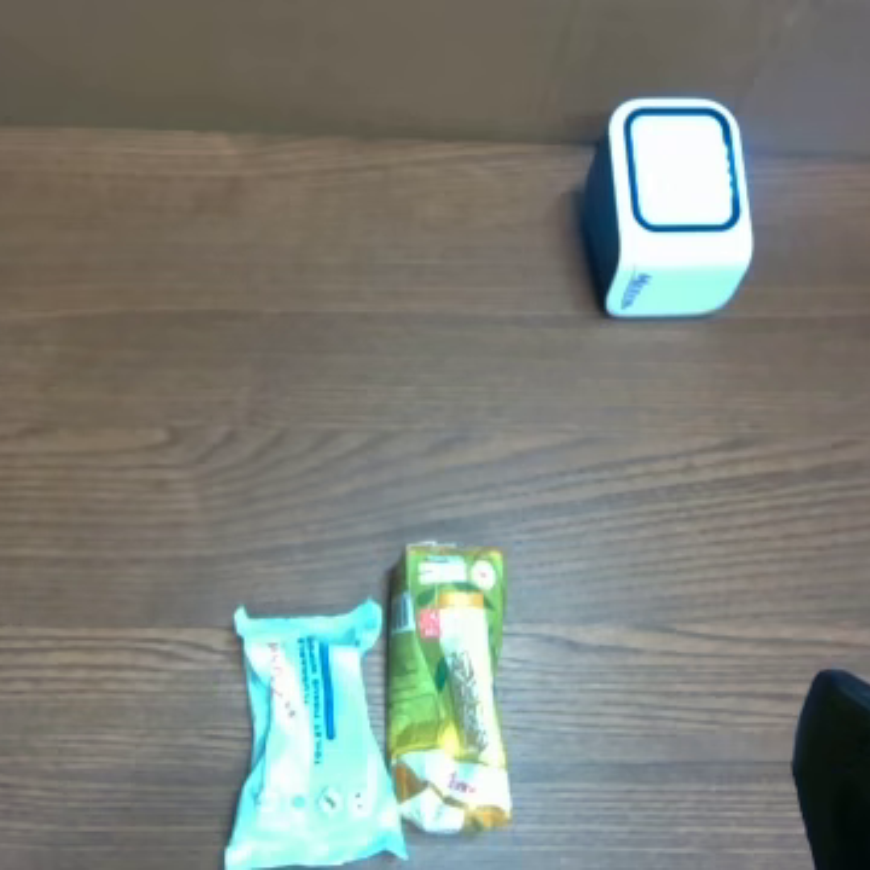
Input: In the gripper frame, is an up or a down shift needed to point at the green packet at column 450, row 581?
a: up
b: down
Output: b
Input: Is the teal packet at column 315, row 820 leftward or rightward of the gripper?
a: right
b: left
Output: b
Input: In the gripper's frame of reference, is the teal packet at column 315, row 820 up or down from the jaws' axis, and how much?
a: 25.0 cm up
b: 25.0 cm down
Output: b
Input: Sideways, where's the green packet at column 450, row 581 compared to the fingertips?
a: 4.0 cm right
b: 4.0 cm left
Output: a
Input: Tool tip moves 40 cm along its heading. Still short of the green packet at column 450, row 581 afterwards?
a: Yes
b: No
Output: b
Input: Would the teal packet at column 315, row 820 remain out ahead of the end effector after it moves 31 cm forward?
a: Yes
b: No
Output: b
